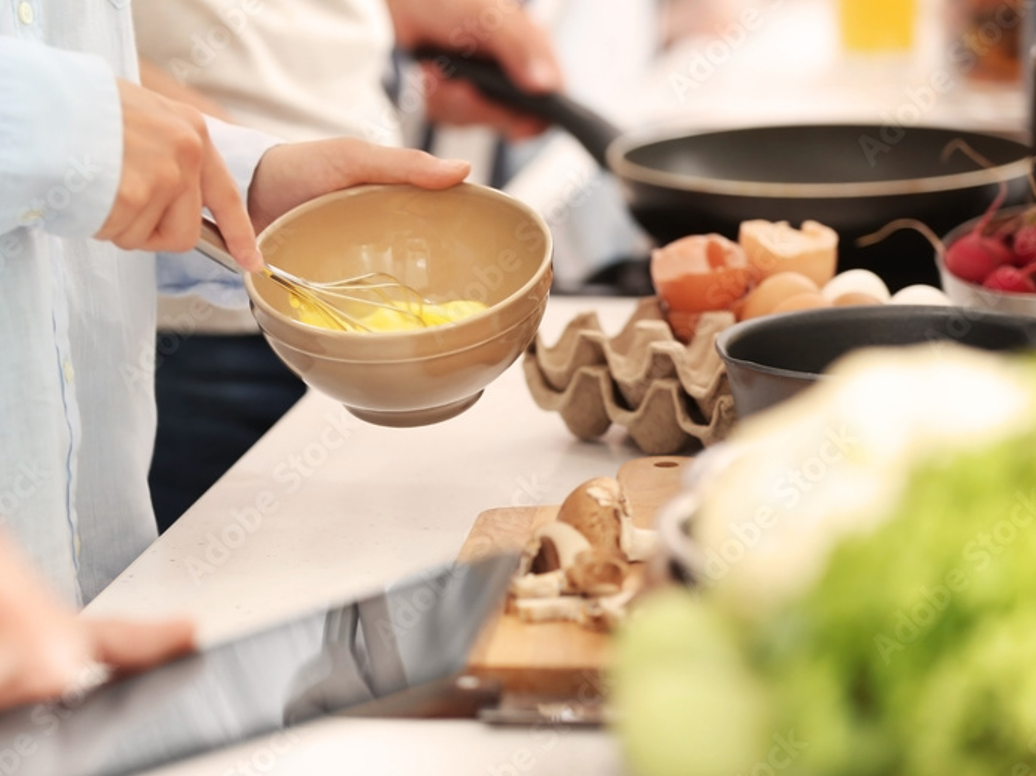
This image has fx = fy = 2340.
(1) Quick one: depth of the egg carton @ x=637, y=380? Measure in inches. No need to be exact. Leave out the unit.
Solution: 47
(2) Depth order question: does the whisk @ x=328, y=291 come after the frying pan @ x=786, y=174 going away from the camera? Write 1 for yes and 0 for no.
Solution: 0
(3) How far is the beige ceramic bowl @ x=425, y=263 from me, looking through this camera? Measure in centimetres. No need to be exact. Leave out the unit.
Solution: 120
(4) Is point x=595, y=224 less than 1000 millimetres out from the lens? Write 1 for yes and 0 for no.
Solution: 0
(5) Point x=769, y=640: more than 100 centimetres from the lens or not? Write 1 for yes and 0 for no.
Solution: 0
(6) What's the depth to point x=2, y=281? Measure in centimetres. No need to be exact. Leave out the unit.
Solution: 114
